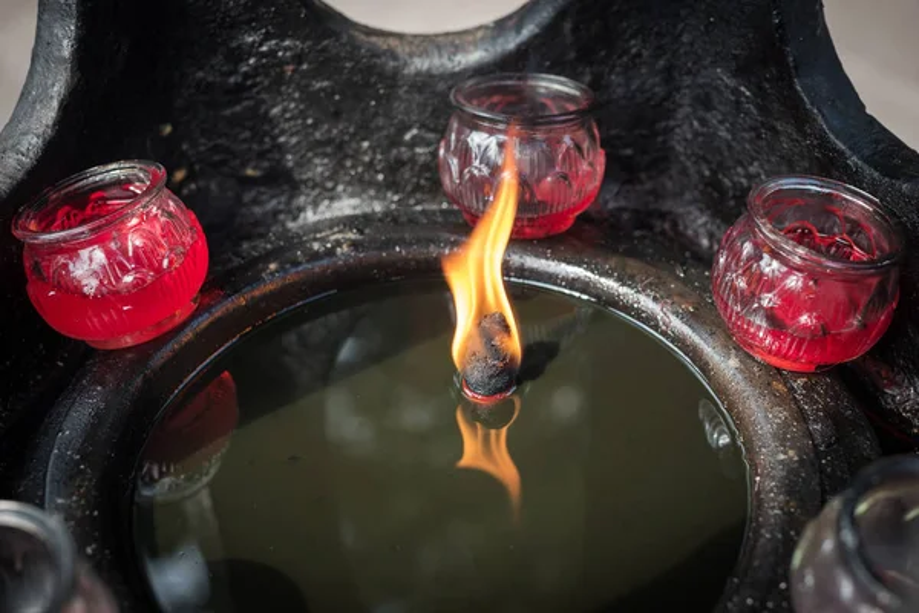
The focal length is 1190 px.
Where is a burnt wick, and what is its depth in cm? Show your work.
Position in the image: (492, 359)
Edge pixels: (486, 397), (498, 313)
Apparent size = sqrt((498 - 486)^2 + (397 - 313)^2) = 85 px
Actual size: about 2.9 cm
Depth = focal length * actual size / apparent size = 1190 * 2.9 / 85 = 40.6 cm
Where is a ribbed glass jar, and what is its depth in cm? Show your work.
Position in the image: (807, 273)
Edge pixels: (772, 363), (844, 184)
Apparent size = sqrt((844 - 772)^2 + (363 - 184)^2) = 193 px
Actual size: about 6.6 cm
Depth = focal length * actual size / apparent size = 1190 * 6.6 / 193 = 40.7 cm
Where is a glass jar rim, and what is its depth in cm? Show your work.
Position in the image: (817, 189)
Edge pixels: (748, 196), (902, 247)
Apparent size = sqrt((902 - 748)^2 + (247 - 196)^2) = 162 px
Actual size: about 5.5 cm
Depth = focal length * actual size / apparent size = 1190 * 5.5 / 162 = 40.4 cm
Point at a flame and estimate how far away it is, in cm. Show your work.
Position in the image: (486, 267)
Edge pixels: (461, 371), (510, 132)
Apparent size = sqrt((510 - 461)^2 + (371 - 132)^2) = 244 px
Actual size: about 9.2 cm
Depth = focal length * actual size / apparent size = 1190 * 9.2 / 244 = 44.9 cm
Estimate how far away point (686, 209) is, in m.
0.502
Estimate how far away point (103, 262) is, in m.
0.407
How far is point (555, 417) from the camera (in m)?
0.403
